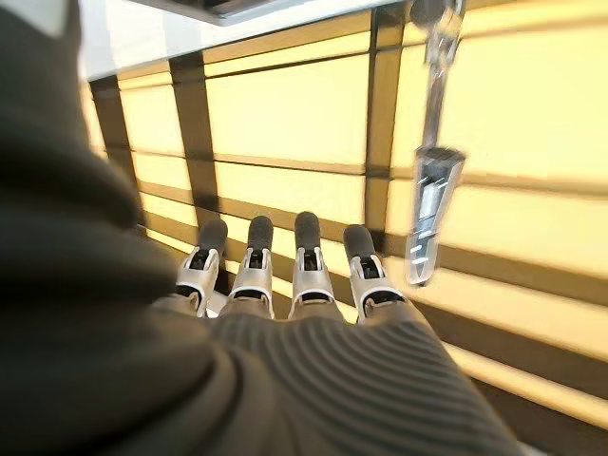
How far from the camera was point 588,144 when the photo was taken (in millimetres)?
366

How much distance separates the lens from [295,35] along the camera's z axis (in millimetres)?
540

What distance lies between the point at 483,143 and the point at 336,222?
1.061ft

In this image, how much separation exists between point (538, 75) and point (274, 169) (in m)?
0.522

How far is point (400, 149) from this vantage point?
1.725 feet

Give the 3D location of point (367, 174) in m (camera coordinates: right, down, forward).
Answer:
(0.185, -0.113, 0.587)

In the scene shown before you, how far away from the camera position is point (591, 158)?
1.206 feet

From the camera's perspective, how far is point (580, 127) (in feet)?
1.204

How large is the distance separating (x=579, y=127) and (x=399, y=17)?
300 mm

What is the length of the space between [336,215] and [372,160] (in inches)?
6.27

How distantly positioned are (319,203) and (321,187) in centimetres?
4.2

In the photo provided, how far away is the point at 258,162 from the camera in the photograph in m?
0.769

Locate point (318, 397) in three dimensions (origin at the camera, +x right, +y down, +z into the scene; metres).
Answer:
(0.008, 0.032, 0.053)

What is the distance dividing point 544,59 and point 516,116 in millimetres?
77

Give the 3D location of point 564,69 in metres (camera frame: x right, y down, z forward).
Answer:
(0.383, -0.212, 0.363)

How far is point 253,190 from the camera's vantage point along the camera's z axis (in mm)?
826

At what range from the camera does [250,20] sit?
0.498 meters

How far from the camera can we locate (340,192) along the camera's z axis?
644 mm
